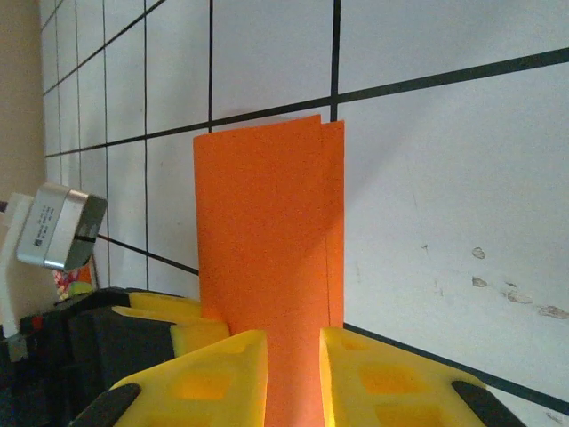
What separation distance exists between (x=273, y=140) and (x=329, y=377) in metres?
0.13

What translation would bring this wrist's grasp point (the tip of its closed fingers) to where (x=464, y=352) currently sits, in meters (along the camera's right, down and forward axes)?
(0.060, 0.012, 0.027)

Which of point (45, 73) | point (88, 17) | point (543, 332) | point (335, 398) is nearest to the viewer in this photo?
point (335, 398)

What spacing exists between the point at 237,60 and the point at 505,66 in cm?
14.1

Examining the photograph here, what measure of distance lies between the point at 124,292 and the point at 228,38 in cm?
16.8

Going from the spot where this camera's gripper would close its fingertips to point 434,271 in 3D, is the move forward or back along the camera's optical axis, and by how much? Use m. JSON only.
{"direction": "forward", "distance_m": 0.034}

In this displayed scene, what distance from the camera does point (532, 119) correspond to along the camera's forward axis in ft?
0.34

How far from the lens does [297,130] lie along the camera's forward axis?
170 mm

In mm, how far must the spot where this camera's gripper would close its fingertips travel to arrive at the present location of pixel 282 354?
99

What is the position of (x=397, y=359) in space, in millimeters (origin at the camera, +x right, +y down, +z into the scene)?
(23, 29, 70)

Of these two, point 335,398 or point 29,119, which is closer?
point 335,398

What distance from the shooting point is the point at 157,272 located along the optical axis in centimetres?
29.1

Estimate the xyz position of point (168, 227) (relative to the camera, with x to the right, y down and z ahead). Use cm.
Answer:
(-9.0, 0.8, 27.3)

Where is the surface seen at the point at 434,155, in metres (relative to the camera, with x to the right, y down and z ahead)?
(0.053, -0.022, 0.125)

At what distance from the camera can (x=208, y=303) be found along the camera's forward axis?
0.728 feet

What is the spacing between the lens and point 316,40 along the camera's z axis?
160 millimetres

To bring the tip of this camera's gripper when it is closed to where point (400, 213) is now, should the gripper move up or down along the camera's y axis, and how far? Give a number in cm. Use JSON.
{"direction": "up", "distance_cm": 3.6}

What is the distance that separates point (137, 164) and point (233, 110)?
0.14 meters

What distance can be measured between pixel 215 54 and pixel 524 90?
17.3cm

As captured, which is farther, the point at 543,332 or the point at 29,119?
the point at 29,119

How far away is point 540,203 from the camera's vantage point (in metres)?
0.10

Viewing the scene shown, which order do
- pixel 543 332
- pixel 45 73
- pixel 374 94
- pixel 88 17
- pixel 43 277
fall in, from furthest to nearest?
1. pixel 45 73
2. pixel 88 17
3. pixel 43 277
4. pixel 374 94
5. pixel 543 332

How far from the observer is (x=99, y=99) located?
14.82 inches

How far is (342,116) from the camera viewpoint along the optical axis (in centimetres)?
15.2

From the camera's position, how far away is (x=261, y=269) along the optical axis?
0.19 m

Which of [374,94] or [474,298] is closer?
[474,298]

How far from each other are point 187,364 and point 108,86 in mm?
367
